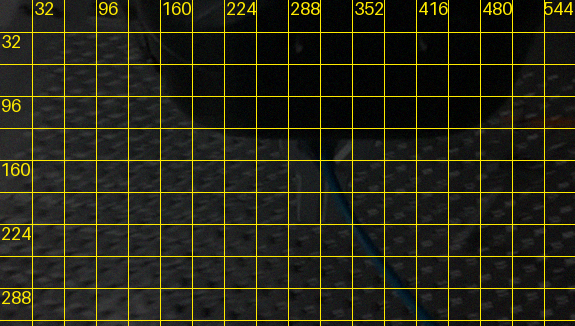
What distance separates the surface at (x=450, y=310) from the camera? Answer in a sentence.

The picture puts the surface at (x=450, y=310) at a depth of 15.4 inches.

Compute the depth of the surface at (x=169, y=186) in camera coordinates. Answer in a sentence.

Measured from the camera, the surface at (x=169, y=186) is 17.5 inches away.

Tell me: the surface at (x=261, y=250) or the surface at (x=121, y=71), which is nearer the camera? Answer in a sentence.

The nearer to the camera, of the surface at (x=261, y=250) and the surface at (x=121, y=71), is the surface at (x=261, y=250).

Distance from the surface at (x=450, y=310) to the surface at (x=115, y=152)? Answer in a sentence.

As the crow flies, the surface at (x=115, y=152) to the surface at (x=450, y=310) is 11.2 inches.

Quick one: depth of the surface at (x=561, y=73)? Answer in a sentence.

The distance from the camera to the surface at (x=561, y=73) is 18.7 inches.

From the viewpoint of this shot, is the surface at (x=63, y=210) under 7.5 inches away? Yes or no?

No.

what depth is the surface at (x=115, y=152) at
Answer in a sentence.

The range from the camera to the surface at (x=115, y=152) is 18.1 inches.

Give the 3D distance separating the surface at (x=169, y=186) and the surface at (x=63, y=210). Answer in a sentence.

The surface at (x=63, y=210) lies at a distance from the surface at (x=169, y=186) of about 3.3 inches.

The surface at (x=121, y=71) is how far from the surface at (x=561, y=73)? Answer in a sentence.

The 3D distance between the surface at (x=561, y=73) and the surface at (x=121, y=71) comes to 14.8 inches.

